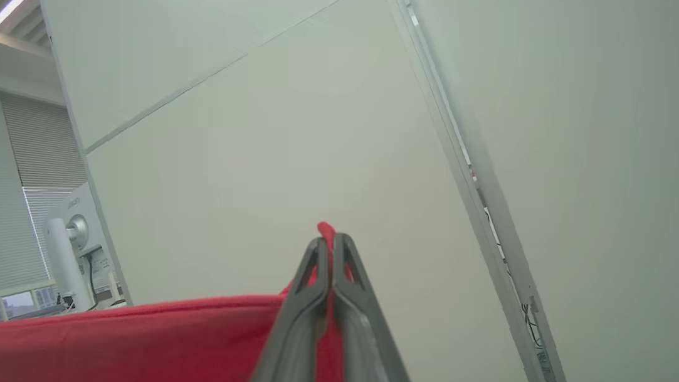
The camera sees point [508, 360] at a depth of 23.0 inches.
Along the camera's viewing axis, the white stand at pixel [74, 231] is 43.6 inches out.
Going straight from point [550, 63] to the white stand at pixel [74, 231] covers 60.0 inches.
